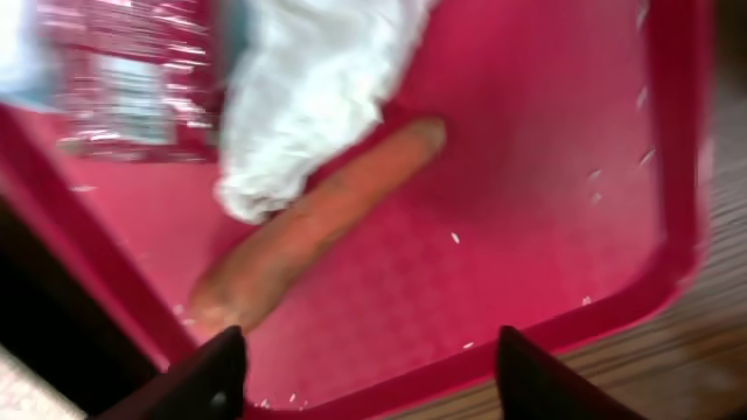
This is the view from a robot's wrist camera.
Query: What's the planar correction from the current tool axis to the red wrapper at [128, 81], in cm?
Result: Left 7.8 centimetres, then up 5.7 centimetres
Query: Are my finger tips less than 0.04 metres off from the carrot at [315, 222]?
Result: No
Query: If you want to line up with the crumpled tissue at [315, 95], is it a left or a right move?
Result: Left
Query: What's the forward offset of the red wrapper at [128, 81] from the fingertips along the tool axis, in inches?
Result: 2.2 inches
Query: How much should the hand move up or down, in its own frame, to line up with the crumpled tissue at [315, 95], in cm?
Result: Up 4.9 centimetres
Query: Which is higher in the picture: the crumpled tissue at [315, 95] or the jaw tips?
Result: The crumpled tissue at [315, 95]
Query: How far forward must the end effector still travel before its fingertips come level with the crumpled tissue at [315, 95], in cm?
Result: 7.6 centimetres
